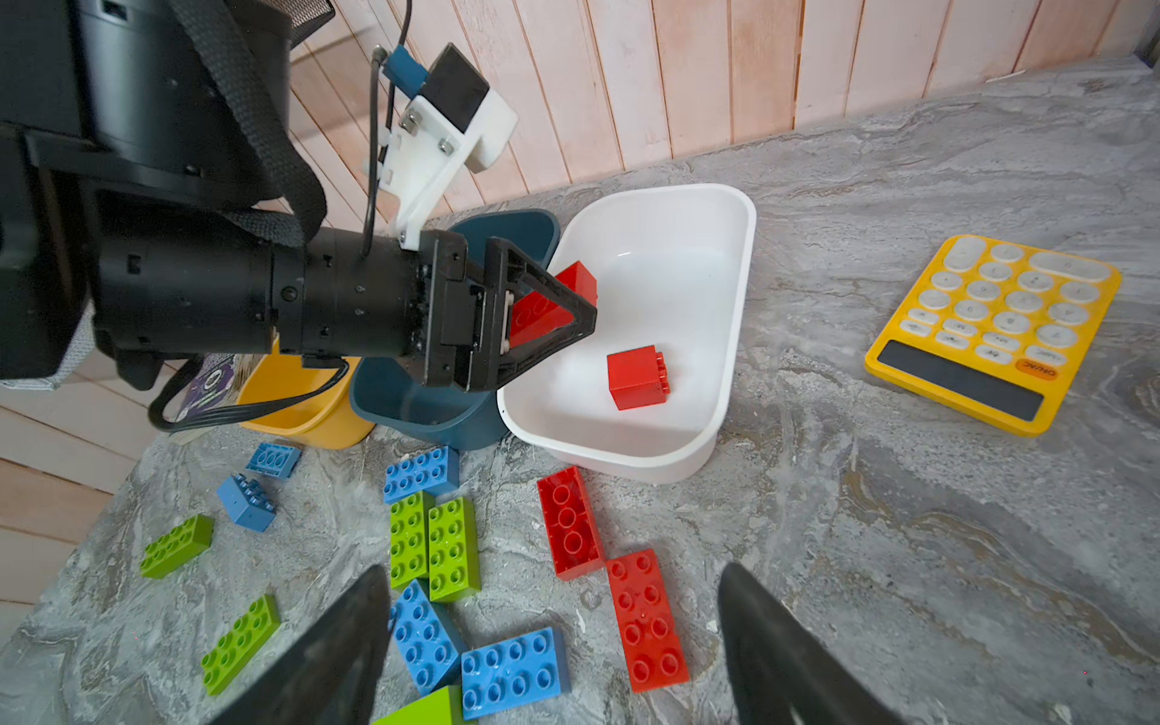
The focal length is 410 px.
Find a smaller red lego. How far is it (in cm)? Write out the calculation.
Location: (638, 376)
Edge pixels: (608, 383), (667, 372)
Size in pixels = sqrt((667 - 608)^2 + (383 - 372)^2) = 60 px
Physical size ≈ 4.5 cm
Distance from the camera = focal length * physical size / size in pixels = 410 * 4.5 / 60 = 30.8 cm
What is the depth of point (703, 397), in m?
0.312
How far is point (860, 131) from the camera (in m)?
0.407
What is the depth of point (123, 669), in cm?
37.9
